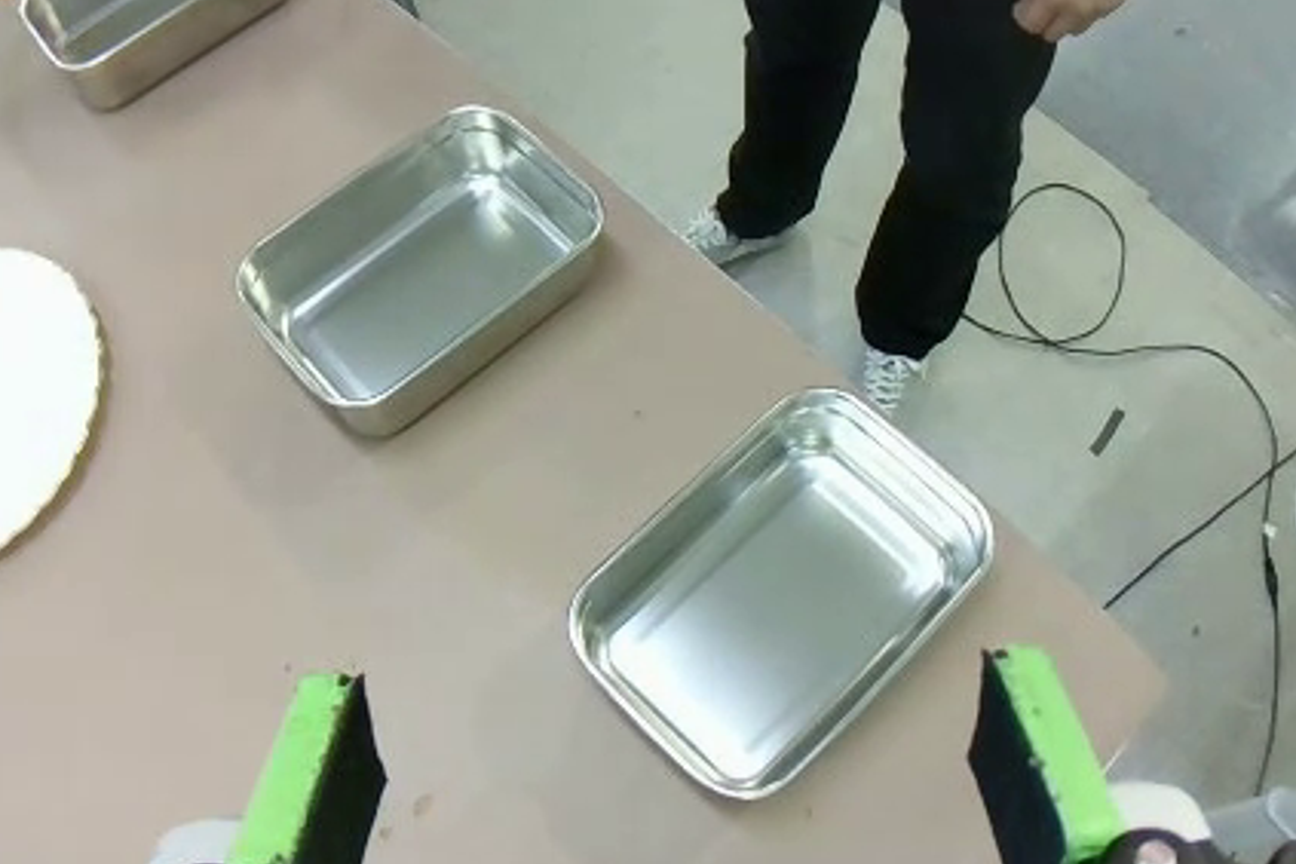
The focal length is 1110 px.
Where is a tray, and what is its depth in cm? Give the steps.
Pixel: (782, 589)
Edge pixels: (685, 490), (880, 685)
Size in pixels = √((880 − 685)² + (685 − 490)²) = 276 px
Real size ≈ 13.2 cm
Distance = focal length × real size ÷ size in pixels = 1110 × 13.2 ÷ 276 = 53.1 cm
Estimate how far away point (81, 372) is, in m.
0.599
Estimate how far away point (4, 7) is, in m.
0.780
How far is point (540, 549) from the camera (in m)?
0.560
